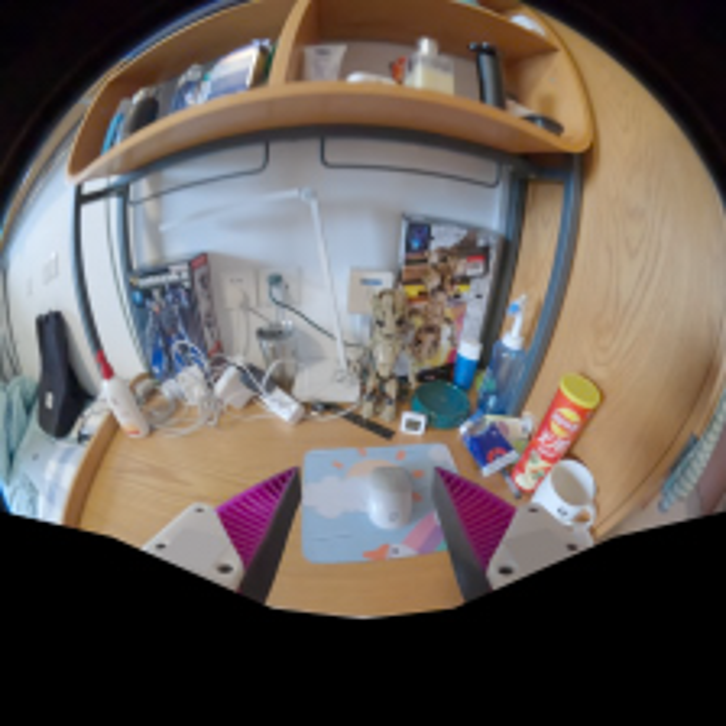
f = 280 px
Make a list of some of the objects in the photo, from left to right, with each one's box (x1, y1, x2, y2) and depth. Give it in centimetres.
white desk lamp: [159, 188, 360, 402], 61.3 cm
white power strip: [263, 389, 305, 425], 52.8 cm
blue mouse pad: [301, 444, 457, 564], 35.3 cm
white computer mouse: [366, 467, 412, 528], 37.7 cm
small white digital clock: [399, 412, 428, 434], 51.6 cm
green round container: [412, 382, 470, 428], 56.9 cm
blue snack package: [463, 425, 519, 476], 45.6 cm
blue spray bottle: [476, 295, 525, 415], 48.9 cm
red chip canister: [512, 373, 600, 493], 28.6 cm
white mug: [532, 460, 596, 528], 31.0 cm

